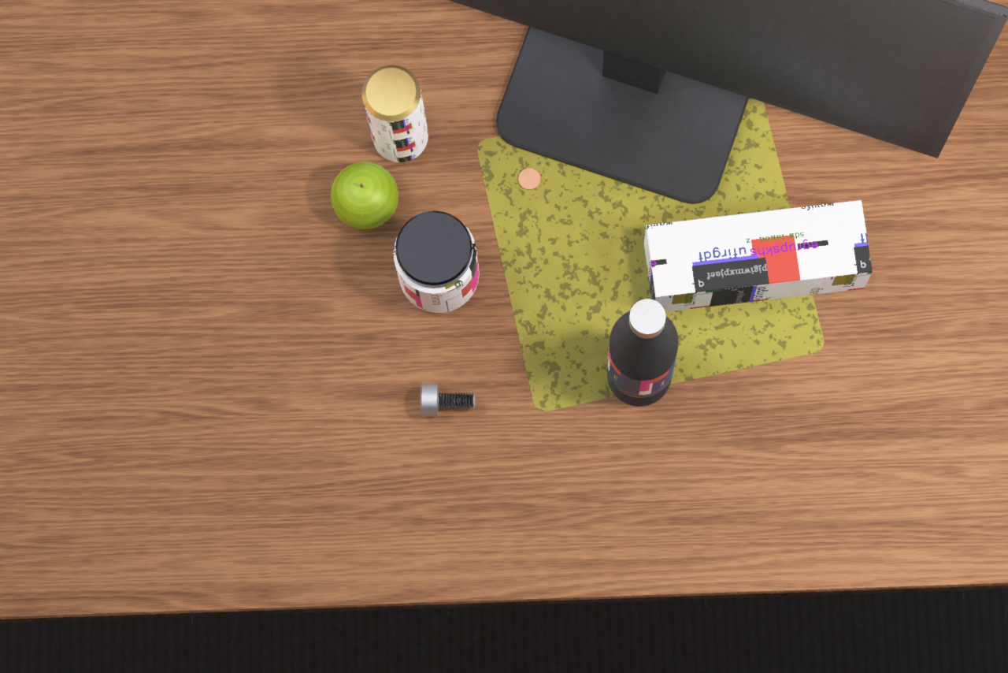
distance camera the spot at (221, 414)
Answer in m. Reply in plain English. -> The distance between the lens and the spot at (221, 414) is 2.27 meters.
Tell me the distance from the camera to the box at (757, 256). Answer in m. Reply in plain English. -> The image puts the box at (757, 256) at a depth of 2.23 meters.
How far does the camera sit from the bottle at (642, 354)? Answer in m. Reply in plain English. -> The range from the camera to the bottle at (642, 354) is 2.10 meters.
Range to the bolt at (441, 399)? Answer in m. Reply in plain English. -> The range from the camera to the bolt at (441, 399) is 2.25 meters.
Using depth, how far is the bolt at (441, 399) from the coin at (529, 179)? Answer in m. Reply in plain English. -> A string stretched from the bolt at (441, 399) to the coin at (529, 179) would measure 0.23 meters.
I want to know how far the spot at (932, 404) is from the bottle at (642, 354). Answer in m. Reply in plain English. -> The distance of the spot at (932, 404) from the bottle at (642, 354) is about 0.32 meters.
